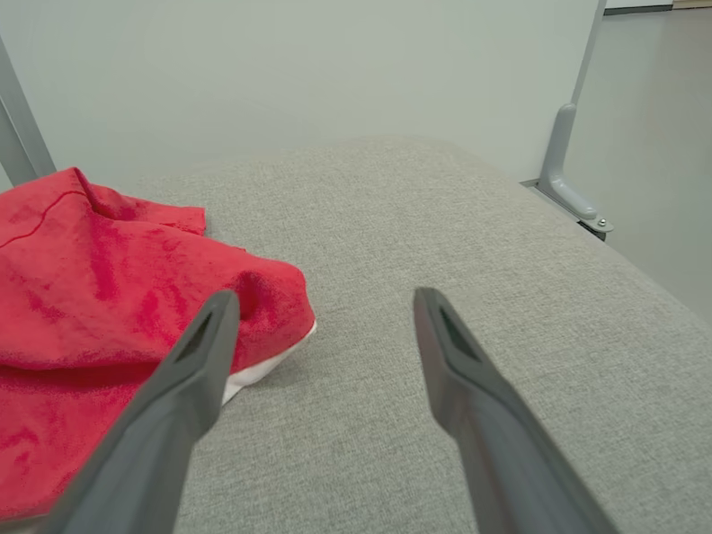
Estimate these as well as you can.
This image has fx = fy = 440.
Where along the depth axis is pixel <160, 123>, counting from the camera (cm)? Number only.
67.1

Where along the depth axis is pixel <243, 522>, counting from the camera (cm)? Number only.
17.7

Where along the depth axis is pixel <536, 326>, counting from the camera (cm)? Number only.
26.9

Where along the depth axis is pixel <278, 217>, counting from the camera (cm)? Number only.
34.5

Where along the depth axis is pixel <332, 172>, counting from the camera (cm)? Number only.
41.8

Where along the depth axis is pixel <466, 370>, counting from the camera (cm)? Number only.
8.5

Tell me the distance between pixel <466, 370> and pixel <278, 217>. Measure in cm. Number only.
27.9

